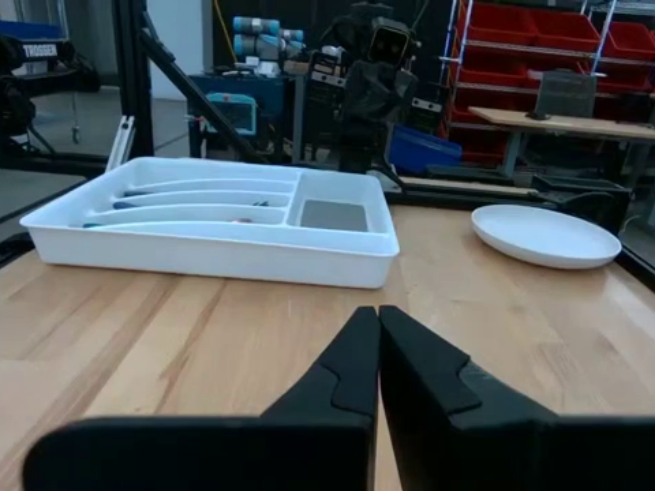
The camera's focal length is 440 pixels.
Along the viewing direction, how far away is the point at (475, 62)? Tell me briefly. Approximately 3.540 m.
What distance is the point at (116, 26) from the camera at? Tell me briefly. Roughly 0.646 m from the viewpoint.
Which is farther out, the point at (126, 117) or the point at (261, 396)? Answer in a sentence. The point at (126, 117) is further.
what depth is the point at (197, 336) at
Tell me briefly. Maybe 0.371 m.
